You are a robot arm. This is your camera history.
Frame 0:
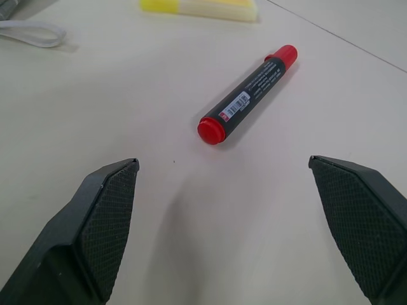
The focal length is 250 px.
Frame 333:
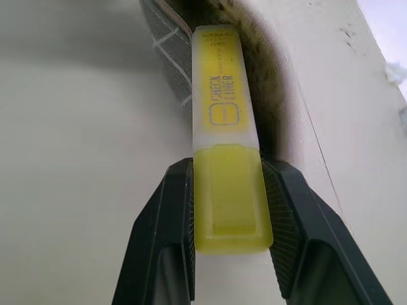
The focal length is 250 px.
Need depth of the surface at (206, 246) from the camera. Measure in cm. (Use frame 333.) 7 centimetres
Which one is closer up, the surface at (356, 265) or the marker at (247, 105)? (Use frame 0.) the surface at (356, 265)
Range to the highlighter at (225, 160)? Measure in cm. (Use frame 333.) 9 centimetres
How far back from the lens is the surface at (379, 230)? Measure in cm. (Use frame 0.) 6 centimetres
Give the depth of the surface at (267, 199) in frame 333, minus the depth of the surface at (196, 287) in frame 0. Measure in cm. -3 centimetres
